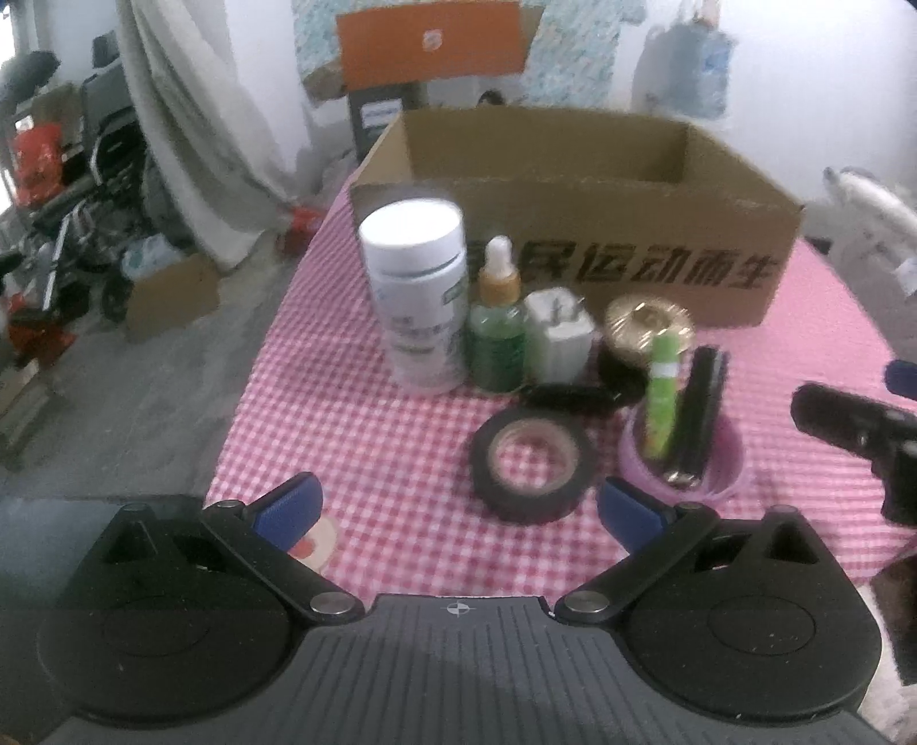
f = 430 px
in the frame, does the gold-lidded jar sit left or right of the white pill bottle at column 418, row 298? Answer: right
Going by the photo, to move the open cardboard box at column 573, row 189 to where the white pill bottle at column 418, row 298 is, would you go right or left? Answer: left
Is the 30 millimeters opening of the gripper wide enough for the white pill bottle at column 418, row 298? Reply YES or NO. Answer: NO
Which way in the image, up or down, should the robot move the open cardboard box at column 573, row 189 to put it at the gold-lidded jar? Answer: down
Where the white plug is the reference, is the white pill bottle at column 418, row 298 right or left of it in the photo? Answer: left
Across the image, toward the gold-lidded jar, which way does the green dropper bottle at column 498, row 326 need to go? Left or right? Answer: right
